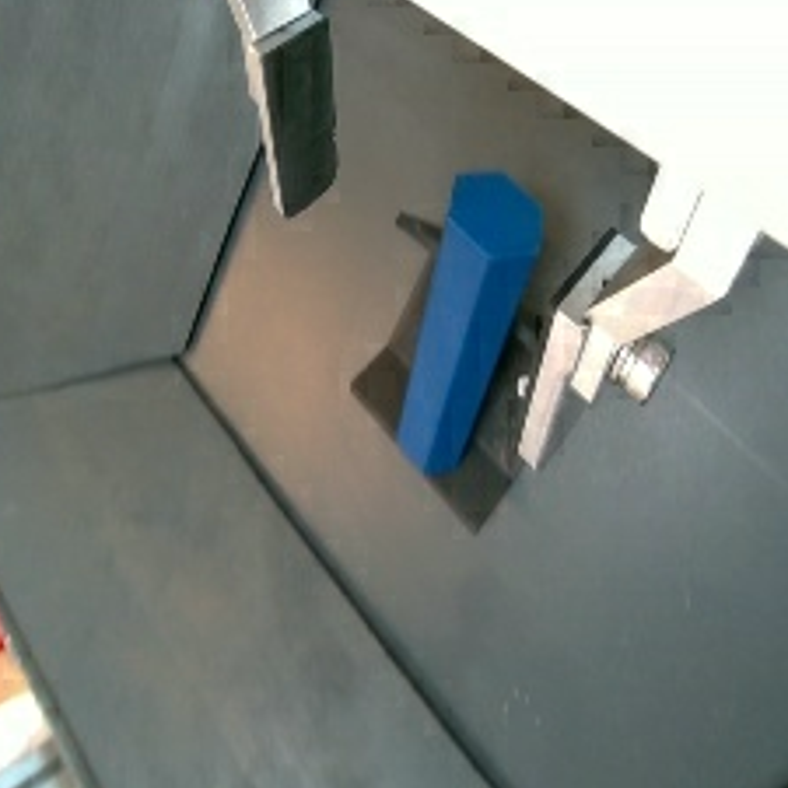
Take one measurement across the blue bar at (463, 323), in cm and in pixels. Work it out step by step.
Real size ≈ 4.4 cm
Edges: (424, 314), (506, 333)
Size in pixels = sqrt((506 - 424)^2 + (333 - 314)^2) = 84 px
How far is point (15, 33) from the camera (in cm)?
40.0
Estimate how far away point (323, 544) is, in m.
0.465
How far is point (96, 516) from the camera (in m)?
0.467
